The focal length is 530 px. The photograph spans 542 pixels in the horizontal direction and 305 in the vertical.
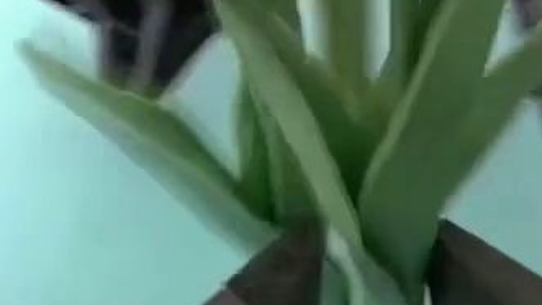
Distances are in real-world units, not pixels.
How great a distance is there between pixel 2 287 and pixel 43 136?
12.5 cm

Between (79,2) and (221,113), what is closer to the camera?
(79,2)

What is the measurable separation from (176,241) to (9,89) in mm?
214

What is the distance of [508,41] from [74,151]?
38.6 cm

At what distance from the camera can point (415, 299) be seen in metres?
0.110

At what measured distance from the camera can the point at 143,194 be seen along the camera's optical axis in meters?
0.391

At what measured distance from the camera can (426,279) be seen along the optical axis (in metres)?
0.100

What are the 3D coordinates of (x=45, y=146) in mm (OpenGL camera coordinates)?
(-169, 4, -423)

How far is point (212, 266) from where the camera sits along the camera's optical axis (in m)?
0.353

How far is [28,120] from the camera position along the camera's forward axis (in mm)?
441

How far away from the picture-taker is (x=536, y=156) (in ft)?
1.293

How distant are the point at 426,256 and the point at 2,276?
0.328 m

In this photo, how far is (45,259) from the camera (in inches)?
14.26

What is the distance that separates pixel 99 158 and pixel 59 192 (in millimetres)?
37

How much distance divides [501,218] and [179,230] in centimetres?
22.6

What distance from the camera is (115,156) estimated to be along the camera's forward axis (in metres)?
0.414

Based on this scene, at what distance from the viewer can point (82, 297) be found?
344 mm

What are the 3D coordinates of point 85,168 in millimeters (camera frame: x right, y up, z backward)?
(-135, -11, -408)

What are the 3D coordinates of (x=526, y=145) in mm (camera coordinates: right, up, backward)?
(203, 6, -401)
